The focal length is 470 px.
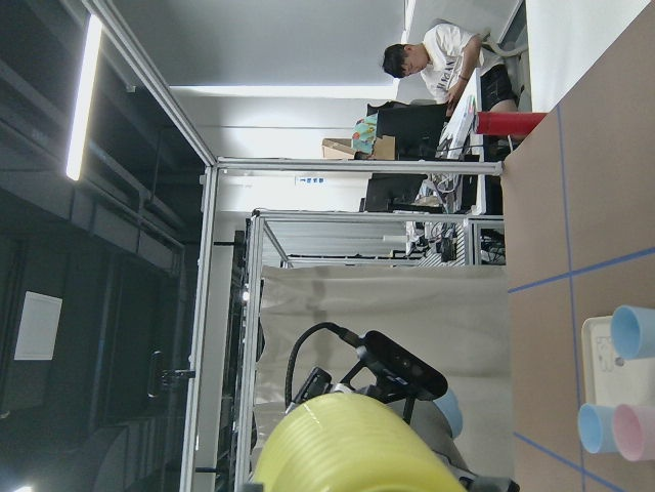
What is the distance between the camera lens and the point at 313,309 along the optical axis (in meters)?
1.998

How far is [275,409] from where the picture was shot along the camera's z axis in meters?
1.913

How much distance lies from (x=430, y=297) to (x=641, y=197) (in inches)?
49.14

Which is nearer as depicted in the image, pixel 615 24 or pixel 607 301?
pixel 607 301

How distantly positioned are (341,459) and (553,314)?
110.8 centimetres

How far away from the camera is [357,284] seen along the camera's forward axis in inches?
79.28

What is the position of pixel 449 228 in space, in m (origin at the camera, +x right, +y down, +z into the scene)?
(0.590, -0.080, 2.308)

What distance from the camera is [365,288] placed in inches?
79.03

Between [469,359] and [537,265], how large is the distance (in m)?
0.852

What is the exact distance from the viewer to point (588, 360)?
3.063 ft

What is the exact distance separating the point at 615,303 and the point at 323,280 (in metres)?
1.287

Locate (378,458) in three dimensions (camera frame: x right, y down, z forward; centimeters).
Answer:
(1.4, 6.3, 13.9)

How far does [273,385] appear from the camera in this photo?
6.307 feet

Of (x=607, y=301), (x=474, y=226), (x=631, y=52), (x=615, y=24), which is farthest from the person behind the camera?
(x=474, y=226)

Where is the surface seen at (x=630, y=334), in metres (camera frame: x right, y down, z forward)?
(0.449, 0.134, 0.702)

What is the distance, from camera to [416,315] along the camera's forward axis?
1.983 m

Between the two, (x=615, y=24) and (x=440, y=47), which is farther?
(x=440, y=47)

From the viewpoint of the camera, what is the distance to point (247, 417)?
1889 millimetres

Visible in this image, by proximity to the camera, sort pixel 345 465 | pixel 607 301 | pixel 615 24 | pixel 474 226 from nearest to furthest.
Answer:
pixel 345 465 → pixel 607 301 → pixel 615 24 → pixel 474 226

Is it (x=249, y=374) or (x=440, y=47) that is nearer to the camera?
(x=249, y=374)

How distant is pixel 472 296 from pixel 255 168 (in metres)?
1.078

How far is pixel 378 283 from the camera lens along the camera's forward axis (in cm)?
201.0

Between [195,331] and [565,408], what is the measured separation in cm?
97.7
